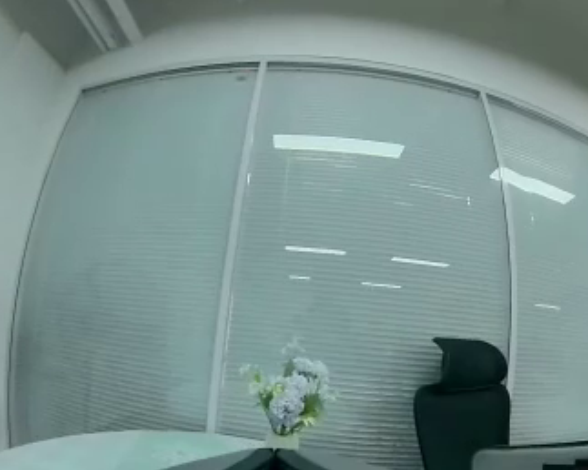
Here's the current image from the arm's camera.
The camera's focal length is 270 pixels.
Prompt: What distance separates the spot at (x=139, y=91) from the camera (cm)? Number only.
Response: 133.3

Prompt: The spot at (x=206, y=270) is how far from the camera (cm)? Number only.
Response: 96.0

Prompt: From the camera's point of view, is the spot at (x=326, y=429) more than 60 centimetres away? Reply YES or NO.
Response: YES

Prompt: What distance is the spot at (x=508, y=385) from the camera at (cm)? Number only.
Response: 77.6

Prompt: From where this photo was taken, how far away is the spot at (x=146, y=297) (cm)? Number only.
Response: 92.9

